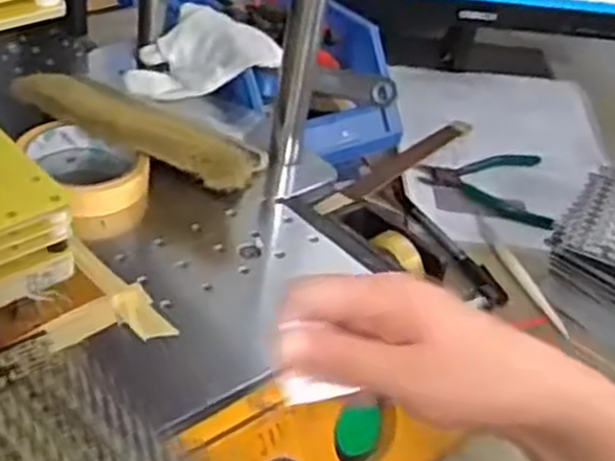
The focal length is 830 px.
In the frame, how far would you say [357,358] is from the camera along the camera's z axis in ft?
1.15

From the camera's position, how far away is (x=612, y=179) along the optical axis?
68.5 centimetres

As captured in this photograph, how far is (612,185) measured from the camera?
68.2 cm

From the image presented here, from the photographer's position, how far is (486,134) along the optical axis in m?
0.85

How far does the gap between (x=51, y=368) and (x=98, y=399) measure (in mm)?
35

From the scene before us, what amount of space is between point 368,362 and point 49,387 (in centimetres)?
15.0

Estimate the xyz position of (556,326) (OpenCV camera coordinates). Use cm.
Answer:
(18.1, 7.4, 65.2)

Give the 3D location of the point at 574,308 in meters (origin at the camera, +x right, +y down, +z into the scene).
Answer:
(0.193, 0.060, 0.648)

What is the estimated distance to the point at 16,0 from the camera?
13.35 inches

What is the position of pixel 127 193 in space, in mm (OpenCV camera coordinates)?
(-124, -24, 545)

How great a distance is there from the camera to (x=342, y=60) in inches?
30.77

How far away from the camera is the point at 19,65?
703 mm

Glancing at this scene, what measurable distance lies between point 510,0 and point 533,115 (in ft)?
0.40

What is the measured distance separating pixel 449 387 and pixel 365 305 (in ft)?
0.16

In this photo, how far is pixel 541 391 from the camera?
1.131ft

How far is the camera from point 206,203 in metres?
0.57

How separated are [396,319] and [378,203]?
404 millimetres
